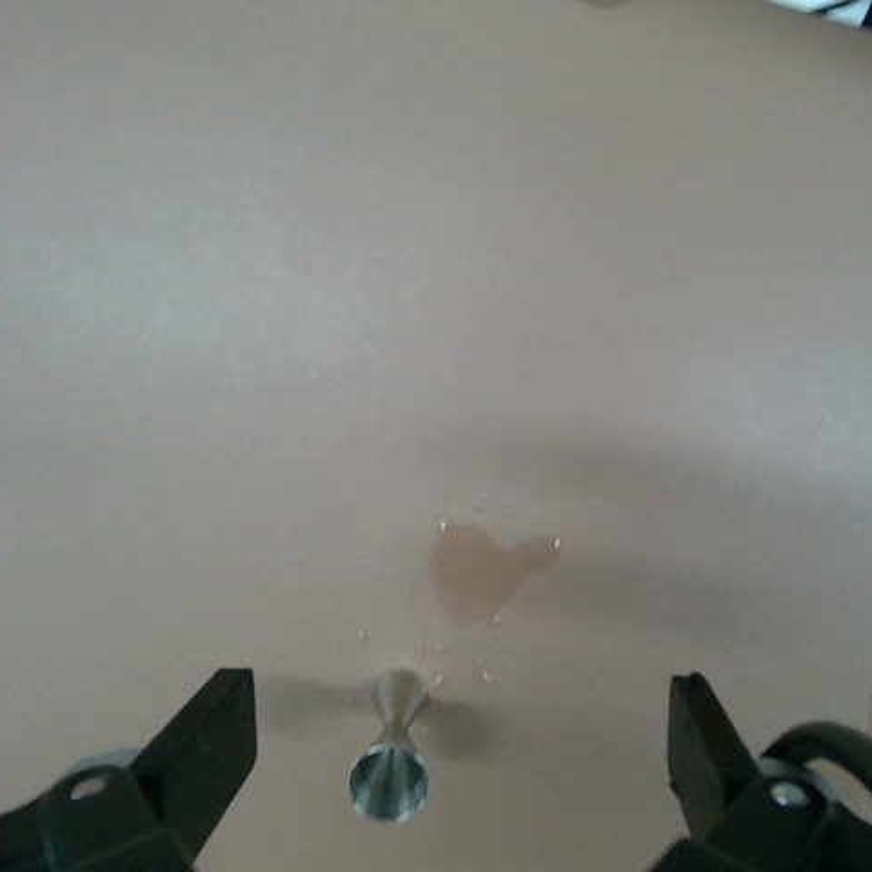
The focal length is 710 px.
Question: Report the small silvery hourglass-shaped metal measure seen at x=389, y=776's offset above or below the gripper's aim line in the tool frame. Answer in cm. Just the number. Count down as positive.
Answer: 16.2

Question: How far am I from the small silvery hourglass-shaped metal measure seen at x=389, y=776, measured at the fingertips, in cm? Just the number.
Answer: 30.3

